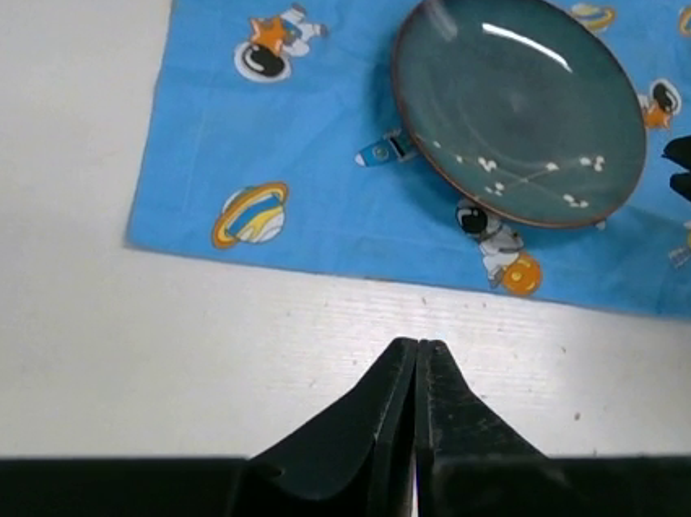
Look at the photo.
<question>Panning which way, right or left, would bring the plate @ (517, 101) through the centre of the view before it exits?</question>
<answer>right</answer>
<question>To centre the plate @ (517, 101) in the photo, should the camera be panned left or right?</question>
<answer>right</answer>
